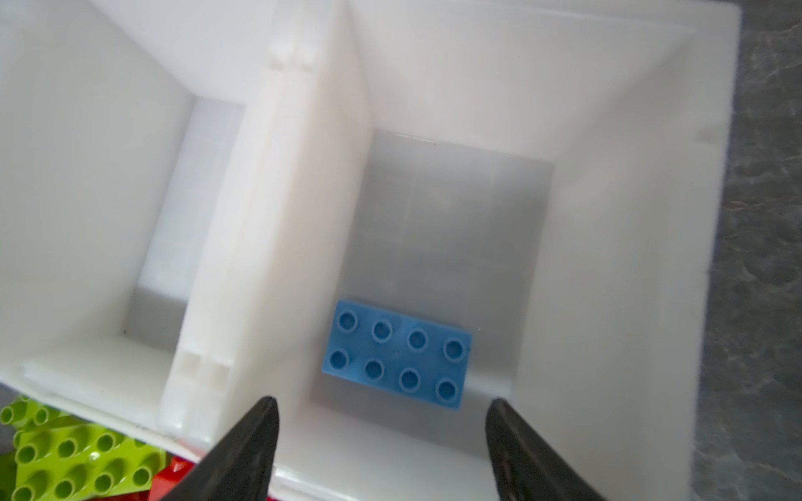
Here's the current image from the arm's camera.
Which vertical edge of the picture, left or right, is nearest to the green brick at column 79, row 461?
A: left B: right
A
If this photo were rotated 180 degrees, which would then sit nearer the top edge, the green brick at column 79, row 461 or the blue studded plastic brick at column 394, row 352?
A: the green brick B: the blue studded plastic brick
A
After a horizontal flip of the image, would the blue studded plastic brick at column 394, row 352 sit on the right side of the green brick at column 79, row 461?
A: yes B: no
B
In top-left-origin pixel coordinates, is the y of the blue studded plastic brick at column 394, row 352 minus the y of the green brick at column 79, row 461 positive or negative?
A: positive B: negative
B
